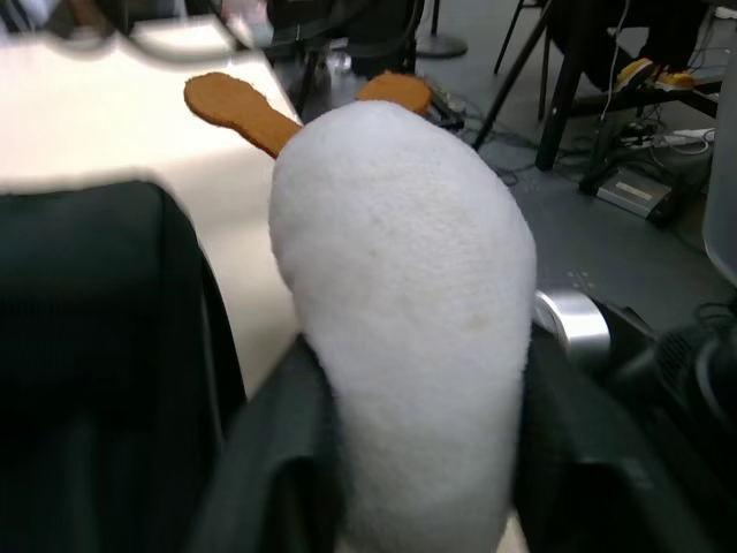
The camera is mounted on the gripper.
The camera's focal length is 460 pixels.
The photo places point column 485, row 303 at a depth of sixty-six millimetres.
The photo places point column 564, row 294 at a depth of three hundred fifty-nine millimetres.
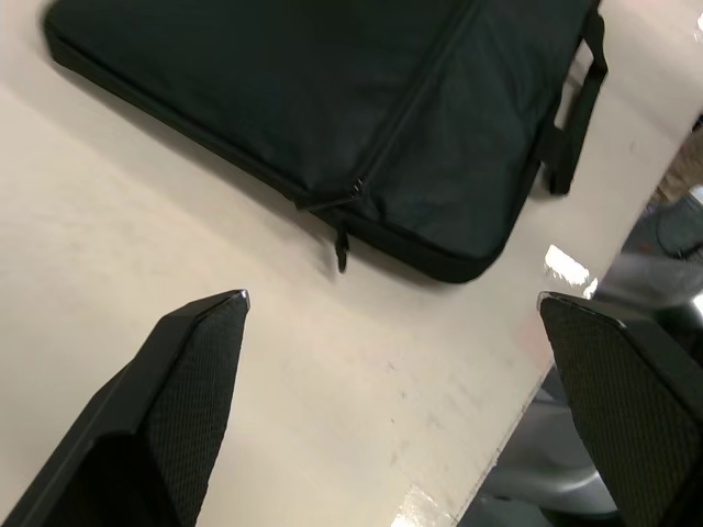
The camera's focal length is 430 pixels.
The photo places point column 41, row 73 at a depth of two hundred sixty-five millimetres.
The photo places point column 664, row 389 at a depth of sixty-three millimetres.
